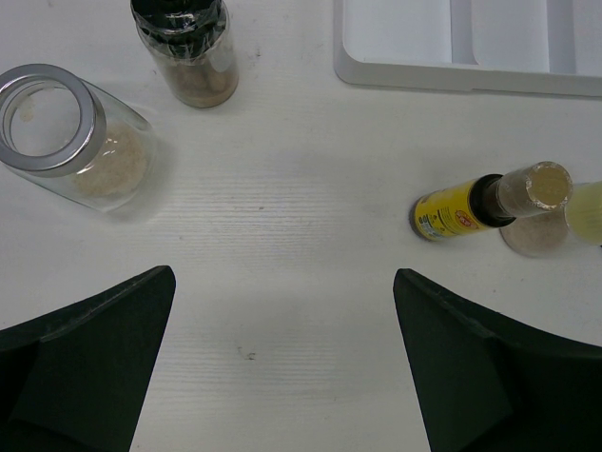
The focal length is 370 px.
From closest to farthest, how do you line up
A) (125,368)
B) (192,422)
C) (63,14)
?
1. (125,368)
2. (192,422)
3. (63,14)

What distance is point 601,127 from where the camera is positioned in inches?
14.78

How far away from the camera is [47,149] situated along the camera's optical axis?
0.222 meters

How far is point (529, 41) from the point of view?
0.372 metres

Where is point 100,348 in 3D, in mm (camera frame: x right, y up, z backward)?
(-53, -32, -95)

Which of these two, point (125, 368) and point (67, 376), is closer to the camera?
point (67, 376)

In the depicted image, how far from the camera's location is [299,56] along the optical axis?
1.152 feet

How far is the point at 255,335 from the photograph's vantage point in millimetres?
320

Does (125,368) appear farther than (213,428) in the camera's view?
No

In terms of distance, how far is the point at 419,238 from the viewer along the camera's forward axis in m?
0.344

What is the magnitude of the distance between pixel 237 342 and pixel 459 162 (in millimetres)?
265

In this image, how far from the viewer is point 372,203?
13.51 inches

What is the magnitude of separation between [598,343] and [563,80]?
0.250 meters

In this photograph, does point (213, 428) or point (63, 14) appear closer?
point (213, 428)

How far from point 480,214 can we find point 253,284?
0.618 ft

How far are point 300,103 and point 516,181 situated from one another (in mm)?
206

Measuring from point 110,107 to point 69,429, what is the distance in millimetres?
215

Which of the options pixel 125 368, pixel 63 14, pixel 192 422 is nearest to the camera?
pixel 125 368

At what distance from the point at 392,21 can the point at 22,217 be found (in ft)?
1.251

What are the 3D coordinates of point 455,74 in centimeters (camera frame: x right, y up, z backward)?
(13.8, 13.5, -33.3)

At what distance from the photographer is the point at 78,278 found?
31.1 cm

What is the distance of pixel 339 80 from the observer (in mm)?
352

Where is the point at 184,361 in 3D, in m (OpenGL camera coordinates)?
(-0.100, -0.115, -0.312)
